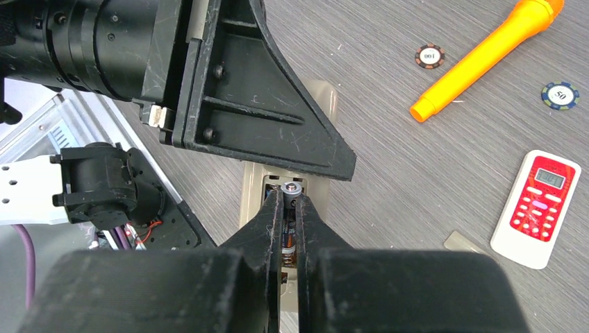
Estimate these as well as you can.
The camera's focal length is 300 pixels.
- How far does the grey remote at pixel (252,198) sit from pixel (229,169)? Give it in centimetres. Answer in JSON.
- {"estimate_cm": 28.8}
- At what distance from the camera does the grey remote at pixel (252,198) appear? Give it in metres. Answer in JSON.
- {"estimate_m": 0.166}
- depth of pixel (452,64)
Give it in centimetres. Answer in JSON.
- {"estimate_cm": 42.2}
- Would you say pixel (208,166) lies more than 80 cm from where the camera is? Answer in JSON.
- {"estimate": false}
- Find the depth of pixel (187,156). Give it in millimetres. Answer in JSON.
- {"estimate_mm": 464}
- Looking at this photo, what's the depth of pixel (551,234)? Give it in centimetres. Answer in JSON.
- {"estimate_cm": 32.6}
